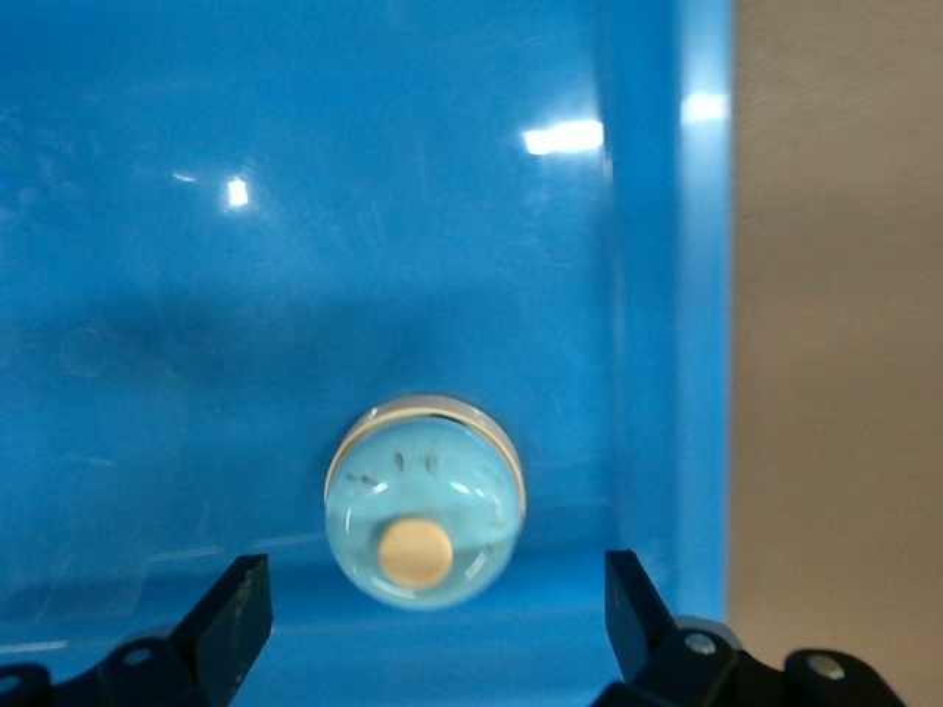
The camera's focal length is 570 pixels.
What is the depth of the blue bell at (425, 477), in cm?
17.0
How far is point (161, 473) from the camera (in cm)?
19.7
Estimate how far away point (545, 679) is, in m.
0.187
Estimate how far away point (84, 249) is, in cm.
17.9
